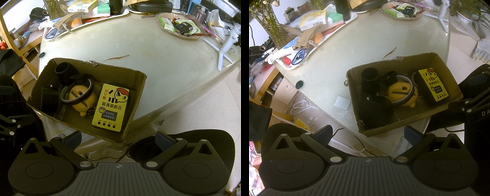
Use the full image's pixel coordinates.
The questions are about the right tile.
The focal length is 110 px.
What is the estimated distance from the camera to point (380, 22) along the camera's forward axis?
0.42 metres

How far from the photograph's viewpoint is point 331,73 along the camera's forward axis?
32.1 cm

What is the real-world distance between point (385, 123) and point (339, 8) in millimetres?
523

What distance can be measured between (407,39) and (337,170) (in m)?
0.45

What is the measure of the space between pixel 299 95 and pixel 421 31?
926mm

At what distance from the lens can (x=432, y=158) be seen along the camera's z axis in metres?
0.06

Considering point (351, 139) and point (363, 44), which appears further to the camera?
point (351, 139)

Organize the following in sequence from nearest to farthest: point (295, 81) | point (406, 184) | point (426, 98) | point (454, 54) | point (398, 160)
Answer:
1. point (406, 184)
2. point (398, 160)
3. point (426, 98)
4. point (295, 81)
5. point (454, 54)

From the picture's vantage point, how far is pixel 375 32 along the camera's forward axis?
0.39 metres

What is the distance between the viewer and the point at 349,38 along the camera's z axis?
382mm

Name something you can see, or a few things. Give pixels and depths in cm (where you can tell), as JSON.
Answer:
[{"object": "cluttered white tray", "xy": [353, 17], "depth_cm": 44.2}, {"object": "cardboard box", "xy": [435, 60], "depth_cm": 24.0}, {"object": "tape ring", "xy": [410, 81]}, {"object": "tabletop", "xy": [372, 42], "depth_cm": 36.4}]

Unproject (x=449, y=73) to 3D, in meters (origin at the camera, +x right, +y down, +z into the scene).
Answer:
(0.187, -0.062, 0.207)

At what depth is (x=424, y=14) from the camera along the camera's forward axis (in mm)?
454

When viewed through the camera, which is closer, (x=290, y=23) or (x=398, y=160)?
(x=398, y=160)

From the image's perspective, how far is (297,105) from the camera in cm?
76.7

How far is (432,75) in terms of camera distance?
0.23m

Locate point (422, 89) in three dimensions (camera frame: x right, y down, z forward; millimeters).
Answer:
(125, -24, 235)

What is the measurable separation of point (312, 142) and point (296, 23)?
55.7 cm
